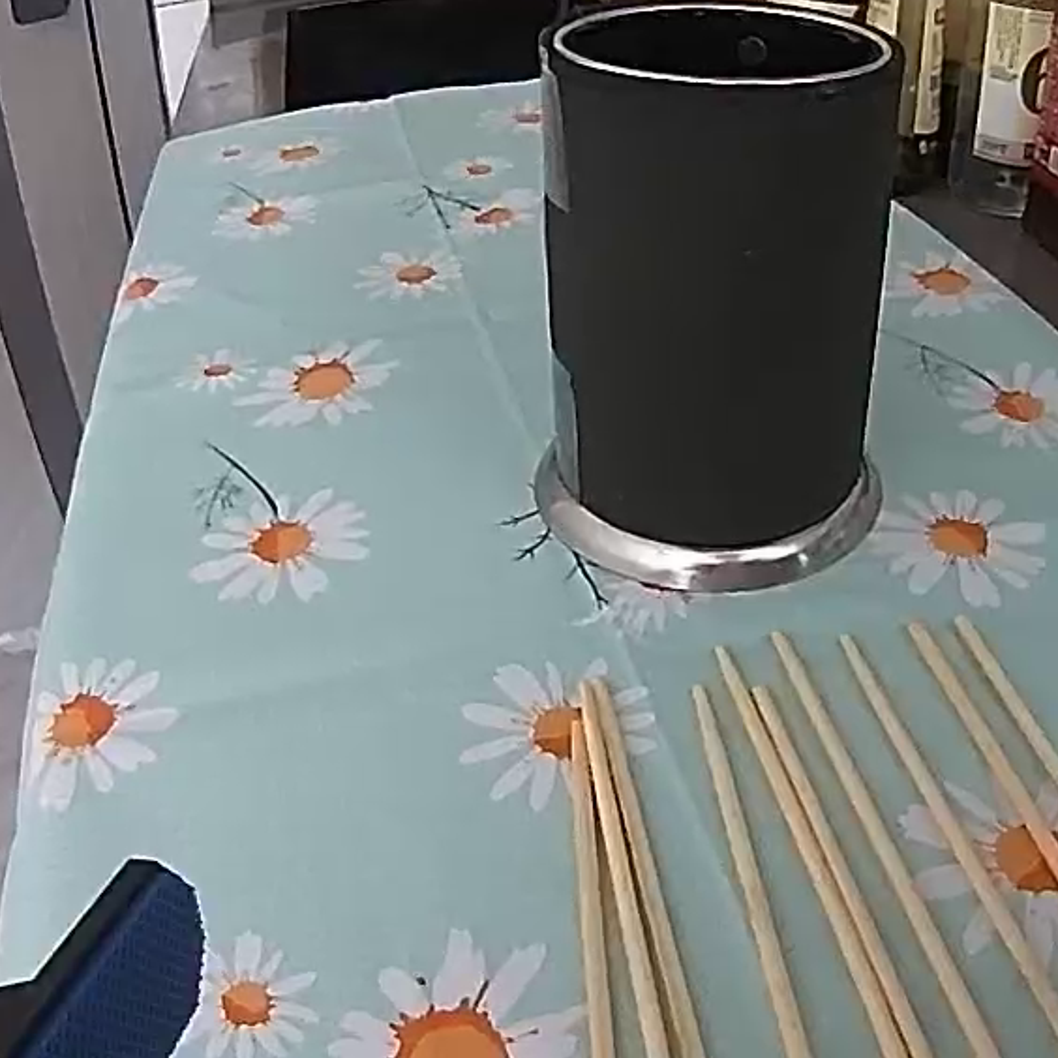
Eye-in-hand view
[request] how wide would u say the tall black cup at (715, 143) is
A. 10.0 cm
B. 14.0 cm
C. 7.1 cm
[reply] A
